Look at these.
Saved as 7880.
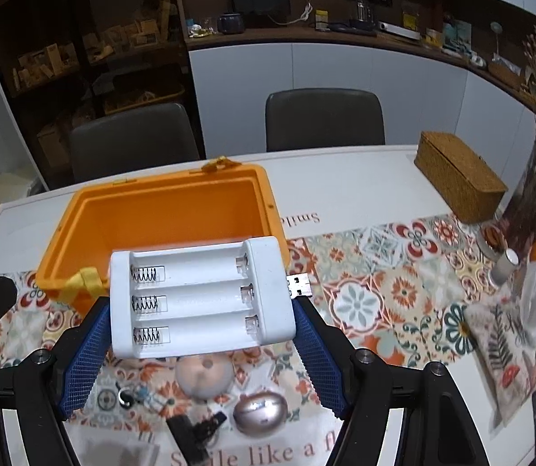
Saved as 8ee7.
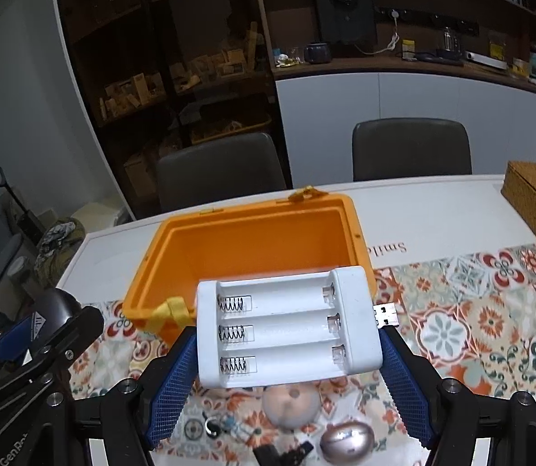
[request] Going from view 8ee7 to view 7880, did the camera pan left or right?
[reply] right
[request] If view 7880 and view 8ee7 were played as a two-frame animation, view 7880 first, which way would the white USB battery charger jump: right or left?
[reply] right
